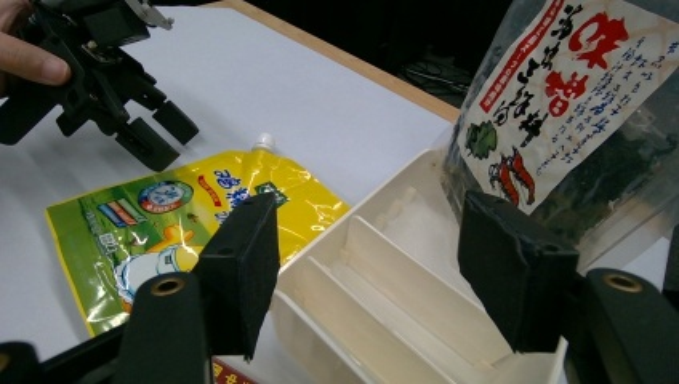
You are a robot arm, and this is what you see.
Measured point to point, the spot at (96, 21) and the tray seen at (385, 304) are 0.29 meters apart.
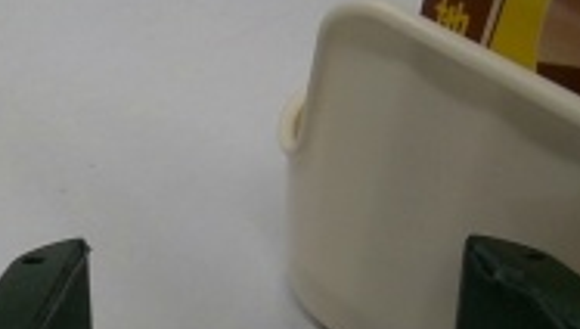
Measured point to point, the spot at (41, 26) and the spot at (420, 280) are 0.19 meters apart.
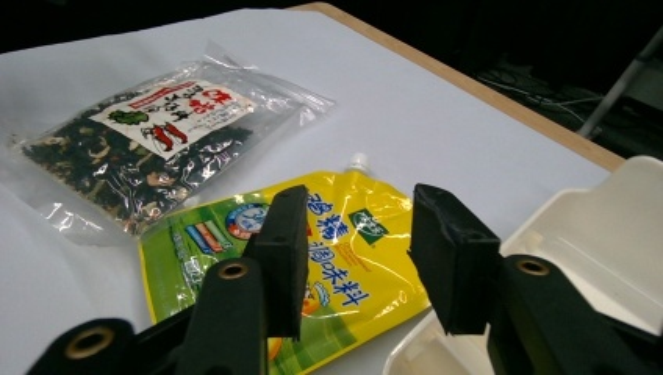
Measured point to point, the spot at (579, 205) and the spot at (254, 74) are 0.37 meters apart.
